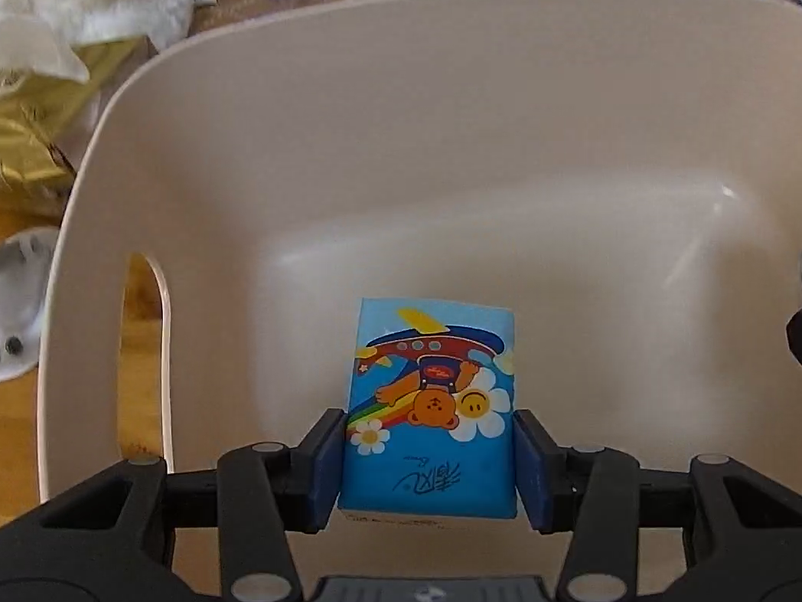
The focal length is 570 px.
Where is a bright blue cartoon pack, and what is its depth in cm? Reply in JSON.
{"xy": [431, 395], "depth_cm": 14.5}
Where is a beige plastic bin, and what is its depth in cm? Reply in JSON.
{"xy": [618, 164], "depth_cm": 26.3}
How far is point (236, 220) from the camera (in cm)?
23.0
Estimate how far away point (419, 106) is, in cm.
21.3
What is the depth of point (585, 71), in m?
0.216
